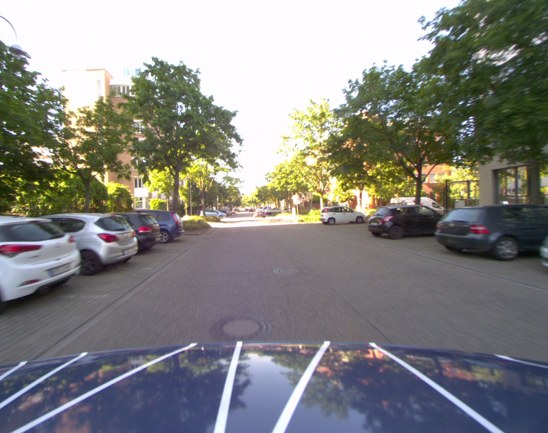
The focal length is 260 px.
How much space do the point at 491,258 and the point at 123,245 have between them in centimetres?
942

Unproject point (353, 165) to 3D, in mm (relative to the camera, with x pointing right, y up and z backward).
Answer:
(5339, 3559, -18976)

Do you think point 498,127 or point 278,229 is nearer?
point 498,127

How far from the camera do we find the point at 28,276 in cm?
352

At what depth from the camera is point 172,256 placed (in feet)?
29.6

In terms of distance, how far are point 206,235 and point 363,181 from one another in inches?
765

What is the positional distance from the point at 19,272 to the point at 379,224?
12294 millimetres

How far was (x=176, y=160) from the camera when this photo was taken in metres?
16.9

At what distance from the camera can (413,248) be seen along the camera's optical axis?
35.7 ft

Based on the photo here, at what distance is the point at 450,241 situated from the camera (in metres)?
8.20

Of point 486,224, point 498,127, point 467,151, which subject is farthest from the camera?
point 467,151

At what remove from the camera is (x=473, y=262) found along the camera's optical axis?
27.4ft

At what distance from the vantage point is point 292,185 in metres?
46.8

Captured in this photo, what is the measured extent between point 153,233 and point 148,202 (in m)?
41.8

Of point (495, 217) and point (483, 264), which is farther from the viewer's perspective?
point (483, 264)

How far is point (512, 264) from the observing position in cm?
748

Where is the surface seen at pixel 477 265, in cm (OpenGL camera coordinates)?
(548, -133, -798)

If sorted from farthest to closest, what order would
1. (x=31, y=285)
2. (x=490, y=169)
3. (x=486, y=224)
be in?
1. (x=490, y=169)
2. (x=486, y=224)
3. (x=31, y=285)

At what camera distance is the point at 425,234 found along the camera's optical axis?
39.7ft

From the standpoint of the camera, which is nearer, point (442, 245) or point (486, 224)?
point (486, 224)

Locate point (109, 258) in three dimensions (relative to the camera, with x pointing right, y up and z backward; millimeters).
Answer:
(-3975, -1013, -5714)

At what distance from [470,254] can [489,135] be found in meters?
4.17

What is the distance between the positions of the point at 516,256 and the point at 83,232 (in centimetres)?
1073
